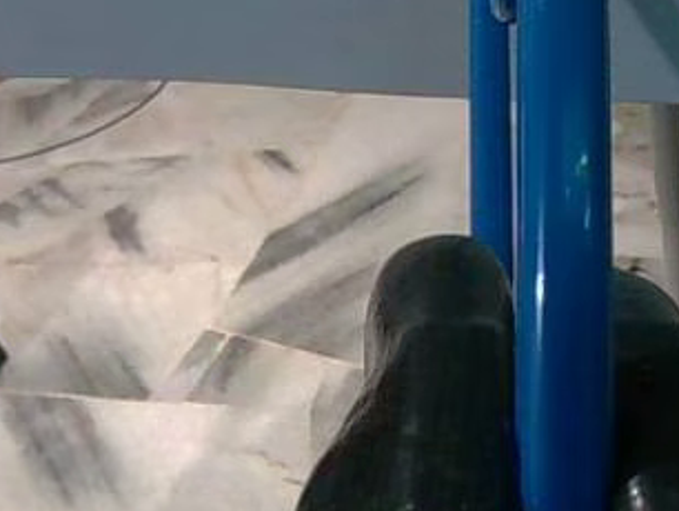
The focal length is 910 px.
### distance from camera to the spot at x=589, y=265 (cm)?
The depth is 6.0 cm.

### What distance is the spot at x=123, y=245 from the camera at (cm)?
It's roughly 148.3 cm from the lens.

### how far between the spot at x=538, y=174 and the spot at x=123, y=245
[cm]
Looks like 146.3 cm.

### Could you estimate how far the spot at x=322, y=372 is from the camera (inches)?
Roughly 45.5 in from the viewpoint.

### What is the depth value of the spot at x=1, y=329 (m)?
It's roughly 1.402 m from the lens.

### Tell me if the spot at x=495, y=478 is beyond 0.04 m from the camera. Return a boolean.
True

